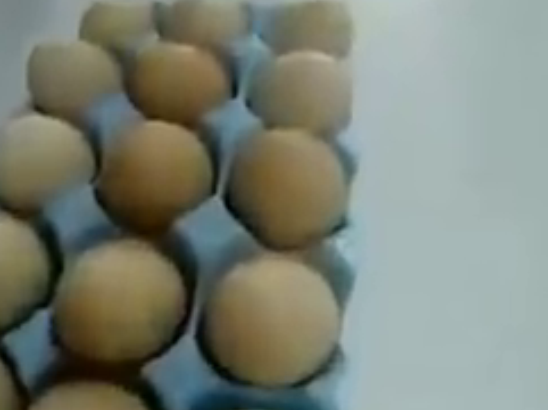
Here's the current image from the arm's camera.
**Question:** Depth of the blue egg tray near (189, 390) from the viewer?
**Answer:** 131mm.

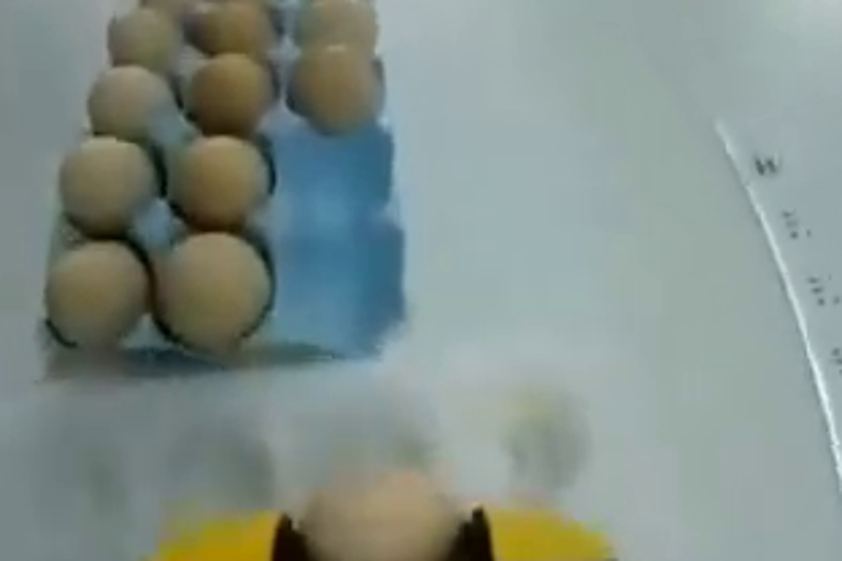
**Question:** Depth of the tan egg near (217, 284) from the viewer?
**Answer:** 182mm.

